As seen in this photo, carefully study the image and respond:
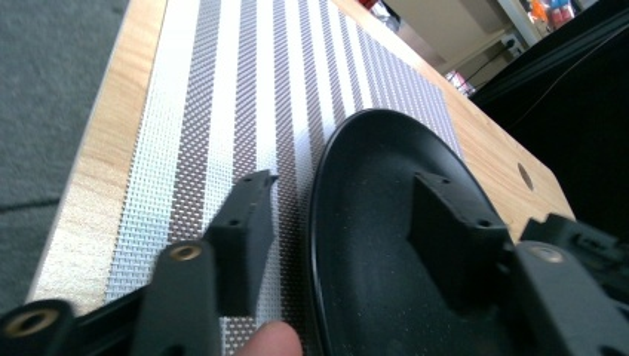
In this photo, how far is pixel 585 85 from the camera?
3.840 feet

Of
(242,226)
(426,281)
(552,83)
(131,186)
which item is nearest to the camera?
(242,226)

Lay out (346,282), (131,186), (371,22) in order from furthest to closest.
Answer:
(371,22) > (346,282) > (131,186)

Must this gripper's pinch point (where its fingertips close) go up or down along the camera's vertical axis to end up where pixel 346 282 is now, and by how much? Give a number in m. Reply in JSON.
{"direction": "down", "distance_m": 0.040}

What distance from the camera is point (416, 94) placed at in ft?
1.045

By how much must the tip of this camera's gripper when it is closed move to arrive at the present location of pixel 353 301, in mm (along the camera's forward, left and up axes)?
(29, -7, -48)

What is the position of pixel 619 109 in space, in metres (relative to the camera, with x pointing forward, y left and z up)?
(1.100, -1.056, 0.236)

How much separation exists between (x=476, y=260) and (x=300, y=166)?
10.6 centimetres

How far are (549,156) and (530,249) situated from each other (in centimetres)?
148.8

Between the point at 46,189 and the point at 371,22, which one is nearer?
the point at 371,22

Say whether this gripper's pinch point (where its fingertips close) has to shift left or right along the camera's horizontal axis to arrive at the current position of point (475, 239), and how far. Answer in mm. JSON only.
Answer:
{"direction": "right", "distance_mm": 25}

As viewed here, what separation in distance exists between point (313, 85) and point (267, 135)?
0.061 m

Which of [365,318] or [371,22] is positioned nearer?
[365,318]

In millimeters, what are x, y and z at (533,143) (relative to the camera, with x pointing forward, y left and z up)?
(1296, -896, 139)

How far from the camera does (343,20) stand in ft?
0.889

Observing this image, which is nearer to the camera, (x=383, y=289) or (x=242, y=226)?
(x=242, y=226)

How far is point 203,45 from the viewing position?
6.06 inches

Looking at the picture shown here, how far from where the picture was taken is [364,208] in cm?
18.0

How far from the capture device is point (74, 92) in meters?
0.683

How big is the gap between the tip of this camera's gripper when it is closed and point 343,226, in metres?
0.053

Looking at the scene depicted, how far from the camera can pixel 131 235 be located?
10.1 centimetres

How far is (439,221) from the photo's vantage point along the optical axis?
0.083 metres

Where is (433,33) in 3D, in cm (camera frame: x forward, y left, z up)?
(188.2, -71.3, 84.9)

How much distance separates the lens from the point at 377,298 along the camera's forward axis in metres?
0.160

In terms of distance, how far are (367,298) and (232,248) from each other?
0.329 ft

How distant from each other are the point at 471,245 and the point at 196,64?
0.439 feet
